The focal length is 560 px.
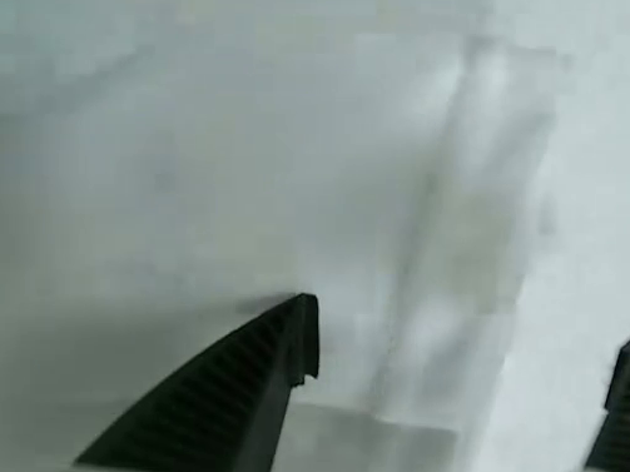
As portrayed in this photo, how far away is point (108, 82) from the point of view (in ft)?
0.423

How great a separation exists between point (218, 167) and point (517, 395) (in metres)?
0.095

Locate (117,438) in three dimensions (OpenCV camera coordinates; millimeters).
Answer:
(-30, 31, 89)

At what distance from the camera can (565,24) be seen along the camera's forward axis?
118 mm

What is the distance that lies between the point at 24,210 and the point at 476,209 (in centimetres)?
10.7

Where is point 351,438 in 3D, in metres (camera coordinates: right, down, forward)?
(0.010, 0.055, 0.154)

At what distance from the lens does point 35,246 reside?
141mm

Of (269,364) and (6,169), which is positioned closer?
(269,364)

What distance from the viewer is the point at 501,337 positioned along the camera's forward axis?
0.460 feet

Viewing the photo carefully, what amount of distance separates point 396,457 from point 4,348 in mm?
107

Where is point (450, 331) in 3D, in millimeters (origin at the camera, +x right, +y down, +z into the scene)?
(34, 24, 141)

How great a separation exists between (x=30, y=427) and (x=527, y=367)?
5.26 inches

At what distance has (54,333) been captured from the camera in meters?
0.148

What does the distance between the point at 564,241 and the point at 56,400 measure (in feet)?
0.448

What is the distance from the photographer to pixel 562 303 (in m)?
0.136

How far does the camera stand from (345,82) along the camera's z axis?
126 millimetres

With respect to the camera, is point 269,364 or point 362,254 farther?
point 362,254

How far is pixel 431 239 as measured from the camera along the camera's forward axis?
0.135m

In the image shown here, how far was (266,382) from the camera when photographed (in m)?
0.102

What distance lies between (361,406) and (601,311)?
66 millimetres
